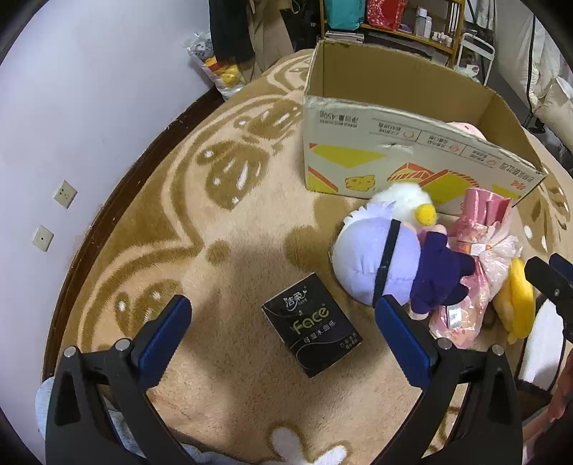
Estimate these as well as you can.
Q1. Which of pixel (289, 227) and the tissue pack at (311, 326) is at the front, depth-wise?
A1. the tissue pack at (311, 326)

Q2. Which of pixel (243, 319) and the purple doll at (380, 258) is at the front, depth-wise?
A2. the purple doll at (380, 258)

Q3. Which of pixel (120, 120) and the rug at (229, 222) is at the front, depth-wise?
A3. the rug at (229, 222)

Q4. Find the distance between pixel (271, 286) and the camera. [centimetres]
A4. 17.6 cm

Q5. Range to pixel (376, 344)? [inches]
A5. 5.8 in

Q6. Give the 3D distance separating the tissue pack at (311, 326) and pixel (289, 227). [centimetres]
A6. 9.2 cm

